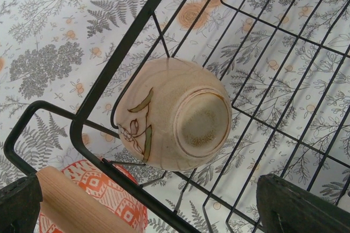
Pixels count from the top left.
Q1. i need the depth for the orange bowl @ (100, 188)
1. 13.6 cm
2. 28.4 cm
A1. 2.

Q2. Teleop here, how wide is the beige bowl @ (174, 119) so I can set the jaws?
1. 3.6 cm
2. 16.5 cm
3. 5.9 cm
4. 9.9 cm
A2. 4.

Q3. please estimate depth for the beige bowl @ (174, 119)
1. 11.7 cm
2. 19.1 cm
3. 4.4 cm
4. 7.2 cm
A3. 2.

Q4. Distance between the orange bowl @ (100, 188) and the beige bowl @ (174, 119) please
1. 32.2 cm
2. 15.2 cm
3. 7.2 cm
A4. 2.

